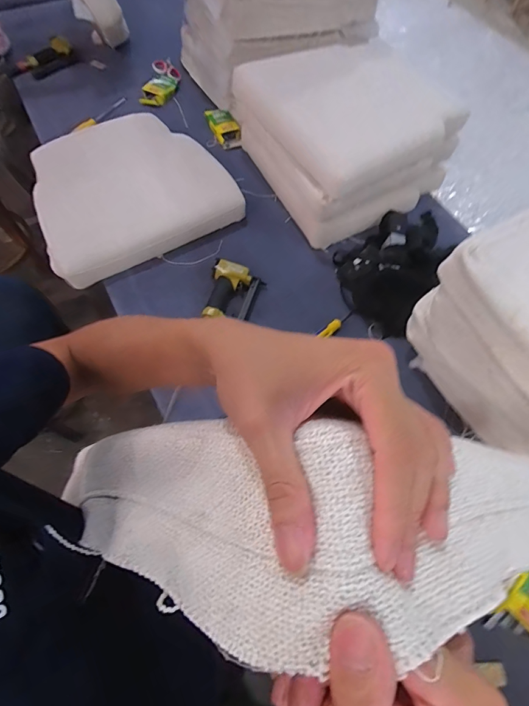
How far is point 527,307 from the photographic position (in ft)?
1.88

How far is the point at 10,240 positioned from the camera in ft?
6.94

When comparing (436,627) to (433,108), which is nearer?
(436,627)

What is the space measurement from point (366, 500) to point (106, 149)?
1194 millimetres

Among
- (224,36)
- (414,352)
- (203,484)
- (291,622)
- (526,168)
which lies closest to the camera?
(291,622)

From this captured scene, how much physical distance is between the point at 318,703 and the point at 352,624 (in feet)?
0.17

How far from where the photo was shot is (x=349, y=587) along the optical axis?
0.14m

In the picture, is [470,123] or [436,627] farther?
[470,123]

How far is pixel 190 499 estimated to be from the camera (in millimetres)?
207

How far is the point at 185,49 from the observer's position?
1.48 meters

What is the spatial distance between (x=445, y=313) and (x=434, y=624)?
64.5 centimetres

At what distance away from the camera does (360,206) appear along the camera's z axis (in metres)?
0.99

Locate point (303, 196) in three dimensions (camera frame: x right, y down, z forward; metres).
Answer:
(0.108, -0.435, 1.029)

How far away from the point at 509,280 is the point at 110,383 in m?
0.60

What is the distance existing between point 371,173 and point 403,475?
2.962ft

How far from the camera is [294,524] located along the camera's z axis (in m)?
0.15

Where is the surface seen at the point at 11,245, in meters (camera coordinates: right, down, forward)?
(-1.470, -0.623, 2.140)

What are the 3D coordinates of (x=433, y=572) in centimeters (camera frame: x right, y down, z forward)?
(7.6, 9.8, 16.5)

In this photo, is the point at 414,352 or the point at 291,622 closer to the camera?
the point at 291,622

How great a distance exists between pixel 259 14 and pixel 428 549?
132.5cm

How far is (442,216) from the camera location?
1.14m

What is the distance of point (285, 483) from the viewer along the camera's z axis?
0.16 m

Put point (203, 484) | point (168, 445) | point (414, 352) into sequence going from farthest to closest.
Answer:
point (414, 352) → point (168, 445) → point (203, 484)
